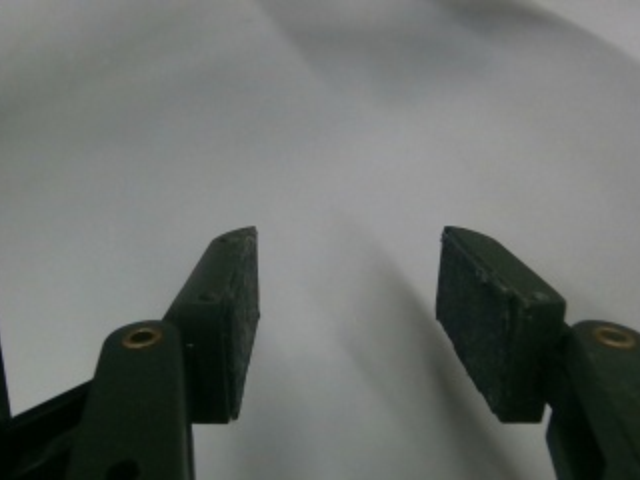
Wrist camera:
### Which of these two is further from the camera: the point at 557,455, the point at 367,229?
The point at 367,229

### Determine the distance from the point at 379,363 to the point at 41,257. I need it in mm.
147 millimetres

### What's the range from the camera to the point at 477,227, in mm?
140 millimetres

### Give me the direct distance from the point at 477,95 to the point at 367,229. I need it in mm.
70 millimetres

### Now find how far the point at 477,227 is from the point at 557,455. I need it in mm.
83 millimetres

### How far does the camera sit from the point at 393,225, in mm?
148 millimetres

